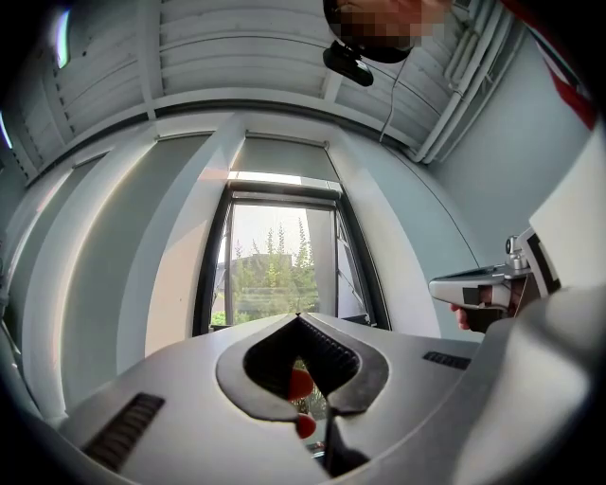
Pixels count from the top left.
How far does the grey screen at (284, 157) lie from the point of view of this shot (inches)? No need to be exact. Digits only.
38

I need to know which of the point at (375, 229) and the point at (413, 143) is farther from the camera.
point at (413, 143)

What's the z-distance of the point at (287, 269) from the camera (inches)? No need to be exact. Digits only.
34

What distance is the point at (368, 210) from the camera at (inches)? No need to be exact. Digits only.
28

